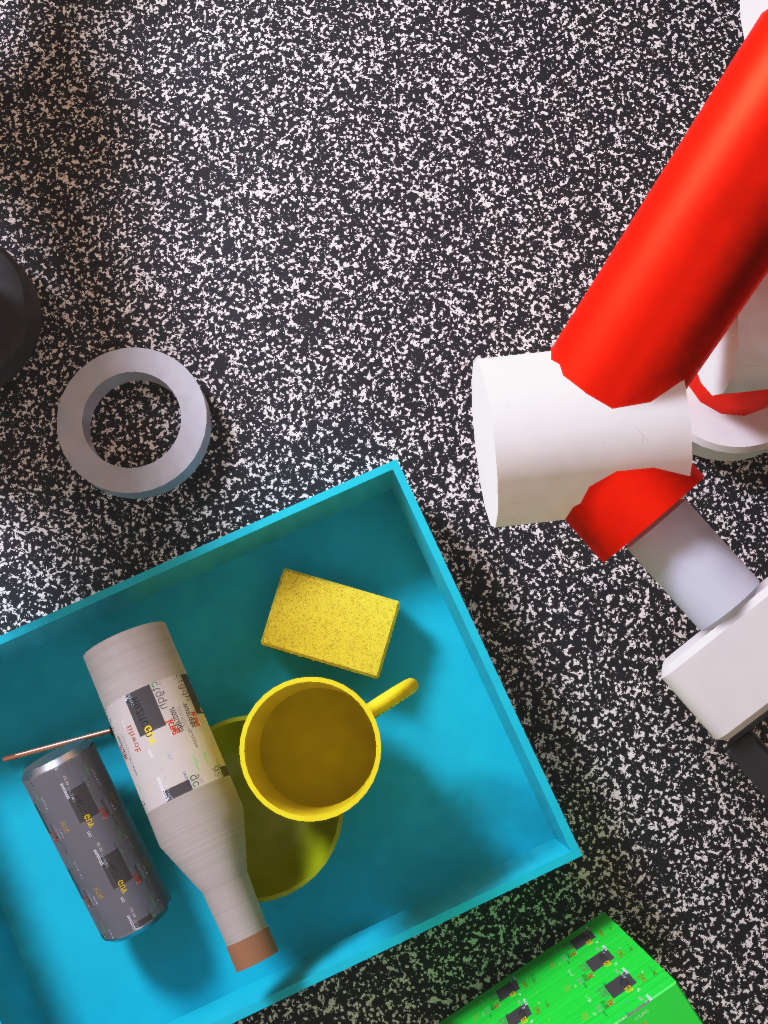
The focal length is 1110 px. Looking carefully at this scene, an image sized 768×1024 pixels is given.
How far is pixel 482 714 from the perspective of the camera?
0.831m

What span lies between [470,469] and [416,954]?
363 mm

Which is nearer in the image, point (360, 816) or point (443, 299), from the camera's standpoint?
point (360, 816)

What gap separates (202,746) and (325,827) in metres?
0.121

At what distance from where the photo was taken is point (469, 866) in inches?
32.00

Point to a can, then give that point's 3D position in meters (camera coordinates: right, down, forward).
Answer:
(97, 840), at (-0.195, 0.223, 0.753)

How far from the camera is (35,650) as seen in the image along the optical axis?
840mm

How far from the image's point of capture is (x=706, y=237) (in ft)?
1.922

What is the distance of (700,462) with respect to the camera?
2.845 feet

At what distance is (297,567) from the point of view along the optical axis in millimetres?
850

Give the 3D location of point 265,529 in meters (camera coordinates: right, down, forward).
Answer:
(-0.085, 0.013, 0.795)

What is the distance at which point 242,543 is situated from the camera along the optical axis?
80.6 cm

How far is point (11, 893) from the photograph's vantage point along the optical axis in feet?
2.658

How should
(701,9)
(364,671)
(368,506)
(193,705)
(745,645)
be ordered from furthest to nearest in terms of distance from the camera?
(701,9)
(368,506)
(364,671)
(193,705)
(745,645)

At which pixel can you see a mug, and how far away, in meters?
[314,746], 0.779 meters

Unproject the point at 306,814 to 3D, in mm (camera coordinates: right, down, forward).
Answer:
(-49, 190, 697)

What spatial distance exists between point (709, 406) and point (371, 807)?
393 millimetres

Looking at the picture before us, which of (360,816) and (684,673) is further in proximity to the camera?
(360,816)

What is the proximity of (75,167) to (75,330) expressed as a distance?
0.140m
